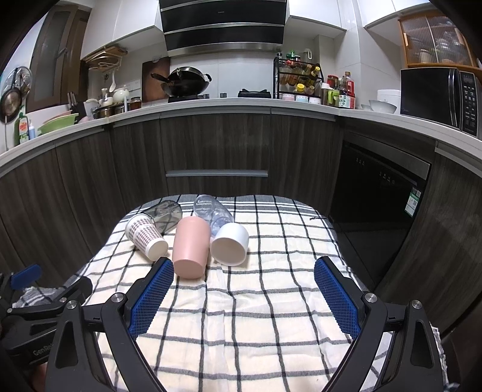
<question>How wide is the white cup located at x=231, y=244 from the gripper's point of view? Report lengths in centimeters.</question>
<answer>I'd say 6.5 cm.</answer>
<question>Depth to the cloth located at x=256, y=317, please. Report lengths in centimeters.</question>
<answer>Somewhere near 24.3 cm.</answer>
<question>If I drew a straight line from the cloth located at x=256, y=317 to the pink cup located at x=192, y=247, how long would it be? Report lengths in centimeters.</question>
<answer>15.7 cm</answer>
